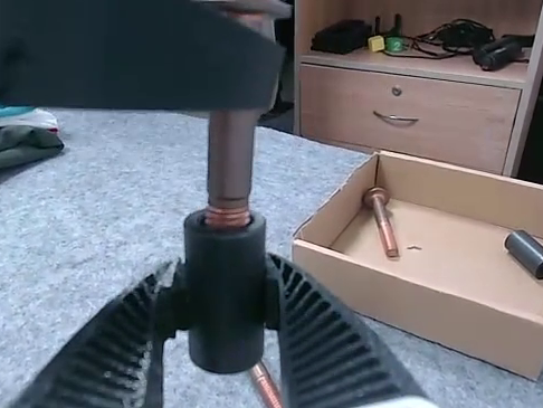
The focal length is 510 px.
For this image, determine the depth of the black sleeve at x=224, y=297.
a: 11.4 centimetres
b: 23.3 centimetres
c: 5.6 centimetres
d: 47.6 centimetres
a

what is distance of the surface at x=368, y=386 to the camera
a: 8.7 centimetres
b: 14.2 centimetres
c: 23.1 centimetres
a

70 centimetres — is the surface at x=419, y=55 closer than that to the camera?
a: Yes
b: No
b

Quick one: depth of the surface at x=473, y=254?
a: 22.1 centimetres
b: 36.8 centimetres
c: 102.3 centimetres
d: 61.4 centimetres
b

